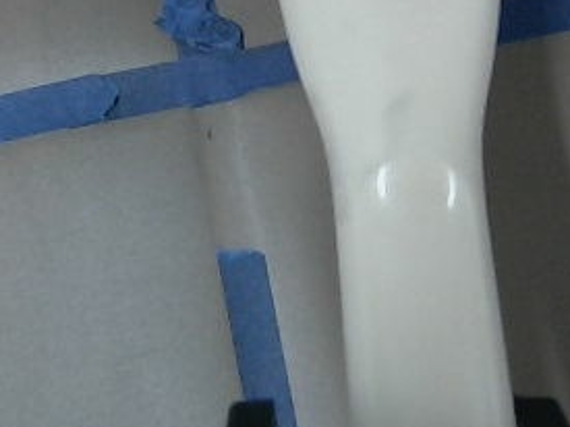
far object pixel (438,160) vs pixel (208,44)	Pixel (208,44).
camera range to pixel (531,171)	19.3 centimeters.
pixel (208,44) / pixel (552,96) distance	7.1 centimeters.
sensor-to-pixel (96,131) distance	19.9 centimeters.
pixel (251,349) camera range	20.1 centimeters.
